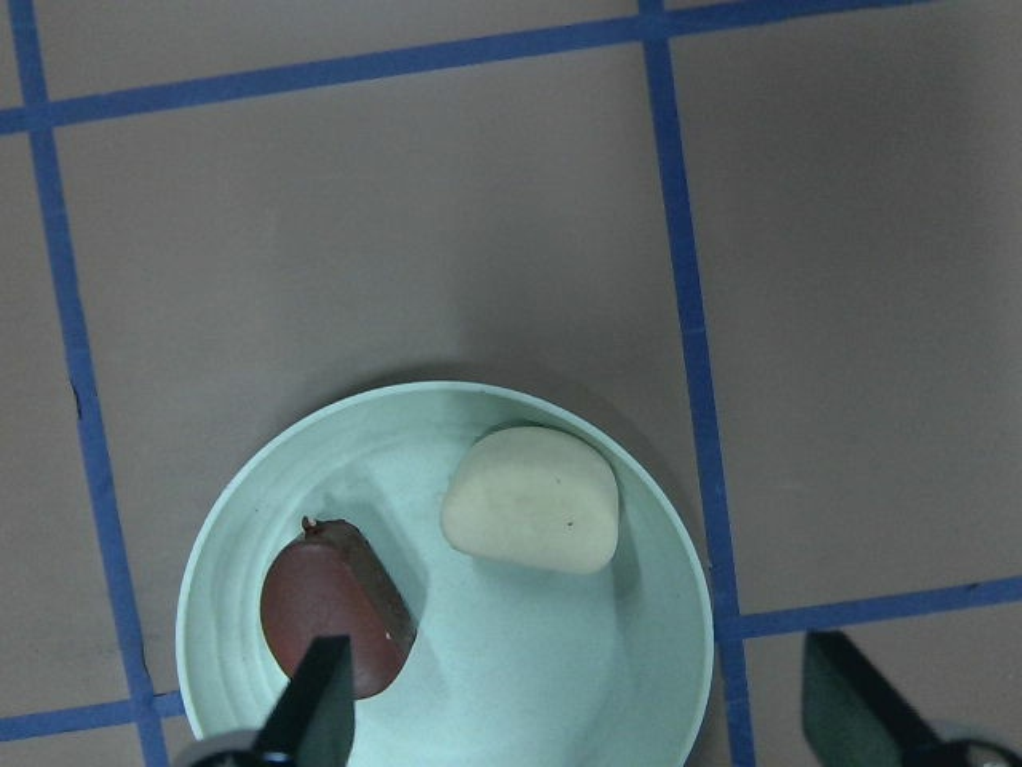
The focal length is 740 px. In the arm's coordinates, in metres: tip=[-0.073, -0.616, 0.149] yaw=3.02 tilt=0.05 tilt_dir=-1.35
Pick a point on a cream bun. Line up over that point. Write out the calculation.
Cream bun: pixel (530, 497)
Where the gripper would land: (556, 539)
Gap right in the image: about -0.009 m
Gap up in the image: about 0.014 m
Image right, in the arm's axes = (cos(yaw), sin(yaw)) = (cos(3.02), sin(3.02)) = (-0.993, 0.121)
Image up, in the arm's axes = (-sin(yaw), cos(yaw)) = (-0.121, -0.993)
Move = gap right * image right + gap up * image up = -0.009 * (-0.993, 0.121) + 0.014 * (-0.121, -0.993) = (0.007, -0.015) m
New position = tip + move = (-0.073, -0.616) + (0.007, -0.015) = (-0.066, -0.631) m
Distance to move = sqrt(0.007^2 + (-0.015)^2) = 0.017 m
Lined up already (within 0.02 m)? 0.017 < 0.02, so yes
